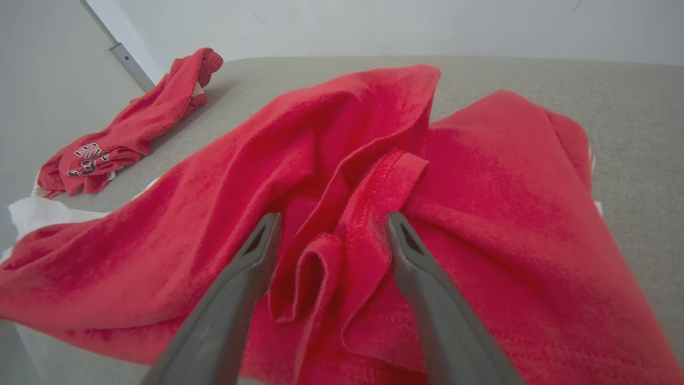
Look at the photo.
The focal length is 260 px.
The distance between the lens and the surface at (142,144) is 28 centimeters.
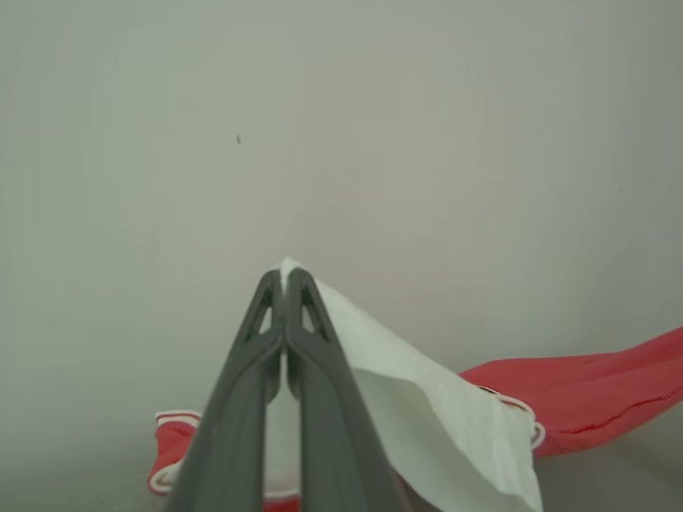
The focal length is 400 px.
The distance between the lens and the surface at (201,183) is 35 centimeters.
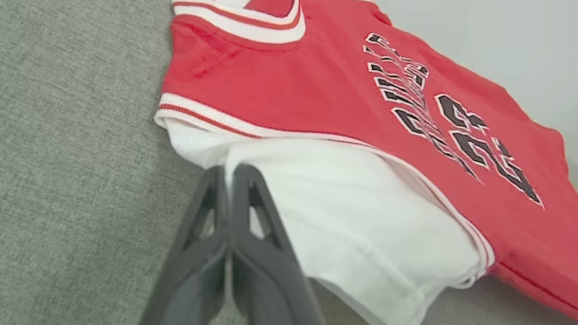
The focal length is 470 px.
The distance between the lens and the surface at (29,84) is 15 centimeters.
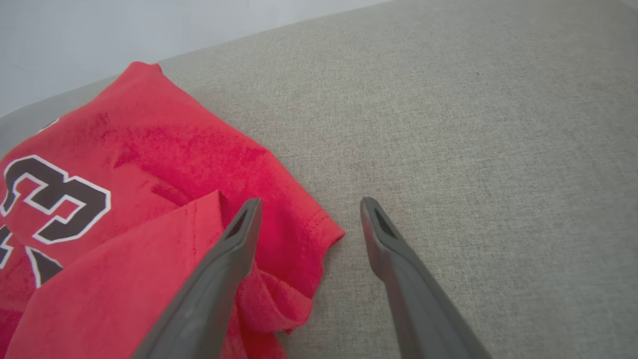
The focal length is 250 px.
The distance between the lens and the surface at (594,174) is 12 centimeters.
